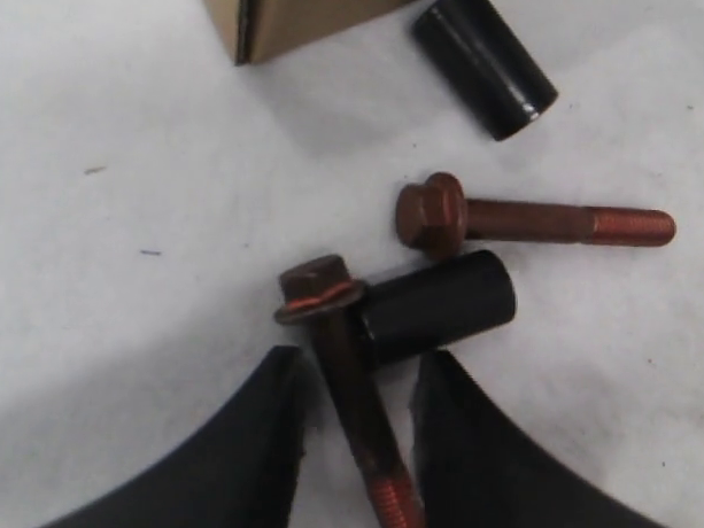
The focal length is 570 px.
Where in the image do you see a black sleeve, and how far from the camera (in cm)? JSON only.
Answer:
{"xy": [440, 309], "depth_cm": 11.9}

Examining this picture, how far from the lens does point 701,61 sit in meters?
0.153

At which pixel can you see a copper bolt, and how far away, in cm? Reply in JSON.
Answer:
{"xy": [332, 332], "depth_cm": 11.5}

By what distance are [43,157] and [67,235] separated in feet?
0.052

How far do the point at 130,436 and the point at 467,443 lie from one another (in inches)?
2.73

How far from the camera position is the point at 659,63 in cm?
15.0

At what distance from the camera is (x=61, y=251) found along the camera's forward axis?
0.366 ft

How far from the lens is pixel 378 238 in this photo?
128mm

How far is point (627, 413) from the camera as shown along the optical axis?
145 millimetres

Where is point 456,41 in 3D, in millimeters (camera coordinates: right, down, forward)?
(23, -48, 121)

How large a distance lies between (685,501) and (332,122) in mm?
132

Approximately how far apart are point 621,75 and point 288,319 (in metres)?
0.108

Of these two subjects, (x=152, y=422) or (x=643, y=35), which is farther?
(x=643, y=35)

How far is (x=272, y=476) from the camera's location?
0.085 metres

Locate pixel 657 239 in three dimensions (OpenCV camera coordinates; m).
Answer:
(0.075, -0.006, 0.140)

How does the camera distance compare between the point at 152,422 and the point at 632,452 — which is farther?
the point at 632,452

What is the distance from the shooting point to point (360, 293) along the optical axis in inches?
4.50

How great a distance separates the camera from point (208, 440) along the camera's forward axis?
8.1cm

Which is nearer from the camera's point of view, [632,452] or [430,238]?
[430,238]
